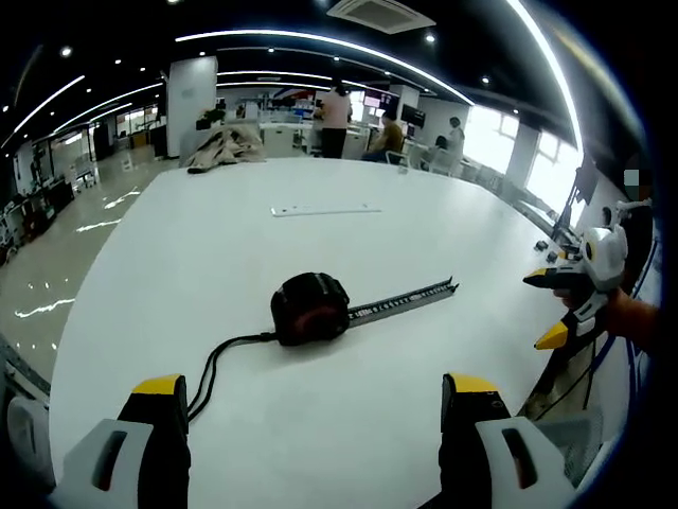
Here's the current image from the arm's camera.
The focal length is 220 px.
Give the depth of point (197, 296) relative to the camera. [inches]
12 in

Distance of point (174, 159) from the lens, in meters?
3.83 m

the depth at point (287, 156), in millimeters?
2979 mm

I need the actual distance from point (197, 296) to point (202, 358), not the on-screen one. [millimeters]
105 mm

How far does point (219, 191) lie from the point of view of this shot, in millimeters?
595 mm

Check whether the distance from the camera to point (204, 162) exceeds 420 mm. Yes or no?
yes

